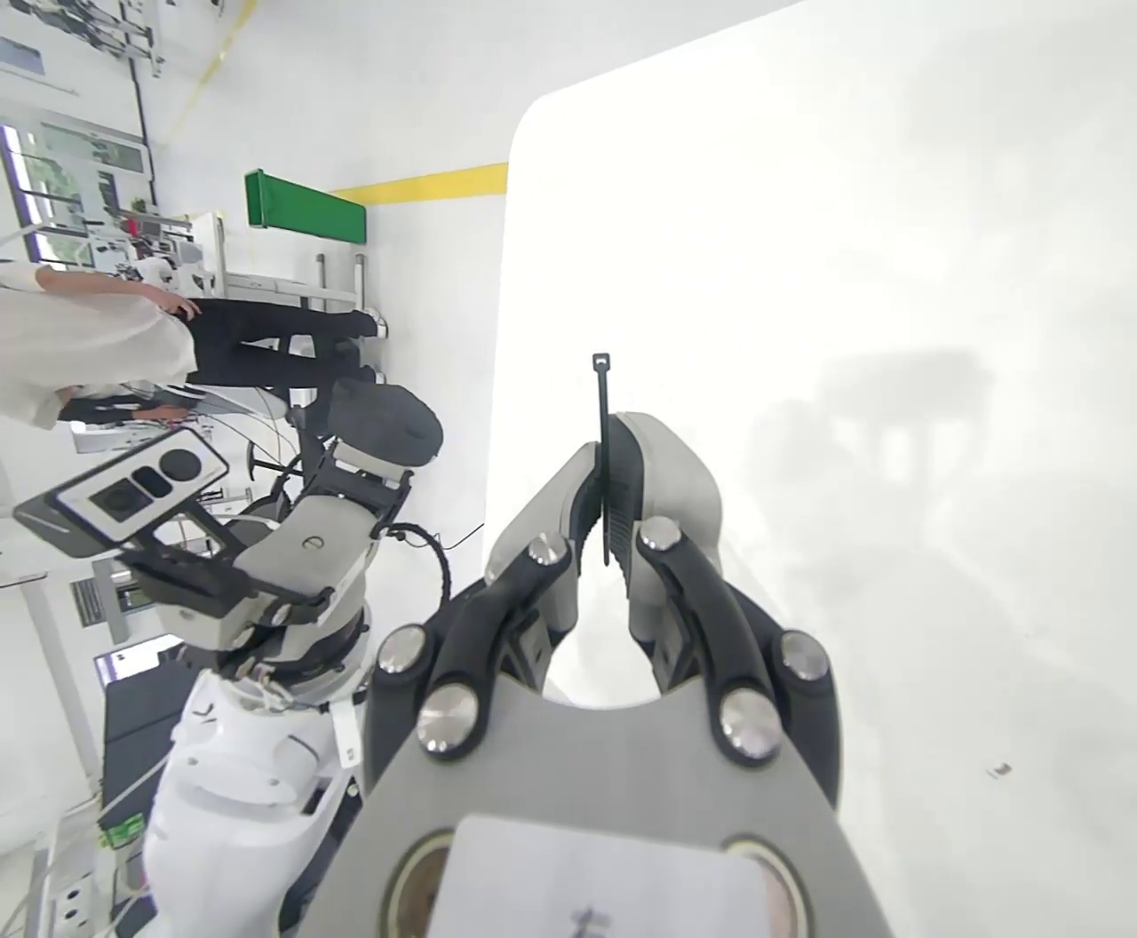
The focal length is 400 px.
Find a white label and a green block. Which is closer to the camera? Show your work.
White label: pixel (511, 880), depth ≈ 4.3 cm
Green block: pixel (278, 203), depth ≈ 188.1 cm
Comparison: 4.3 < 188.1
Closer to the camera: white label
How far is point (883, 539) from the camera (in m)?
0.23
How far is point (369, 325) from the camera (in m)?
2.17
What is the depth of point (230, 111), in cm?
337.8
